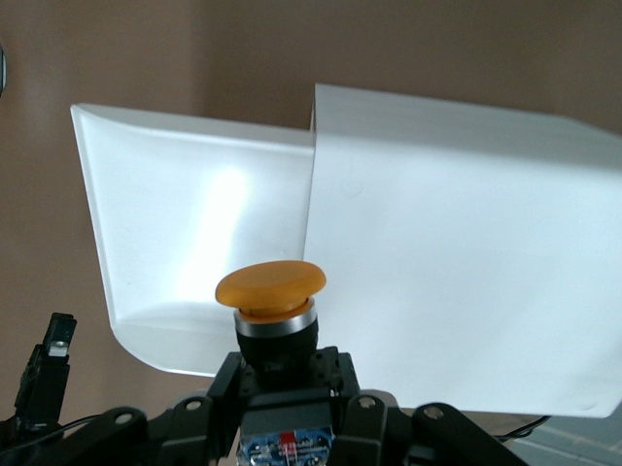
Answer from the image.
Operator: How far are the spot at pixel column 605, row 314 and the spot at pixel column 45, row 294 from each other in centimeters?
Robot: around 83.9 centimetres
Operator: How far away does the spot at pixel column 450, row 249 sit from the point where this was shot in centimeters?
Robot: around 30.9 centimetres
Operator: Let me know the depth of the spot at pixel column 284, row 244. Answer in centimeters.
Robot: around 32.9 centimetres
